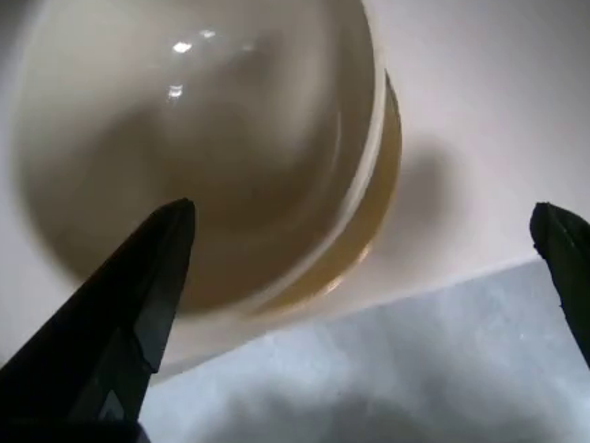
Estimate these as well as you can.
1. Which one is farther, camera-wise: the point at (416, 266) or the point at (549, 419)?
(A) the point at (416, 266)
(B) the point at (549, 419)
B
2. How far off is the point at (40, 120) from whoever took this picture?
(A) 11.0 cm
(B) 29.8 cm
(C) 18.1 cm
C
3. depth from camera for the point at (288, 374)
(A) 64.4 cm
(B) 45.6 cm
A
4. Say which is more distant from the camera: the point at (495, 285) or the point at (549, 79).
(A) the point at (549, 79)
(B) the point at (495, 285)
B
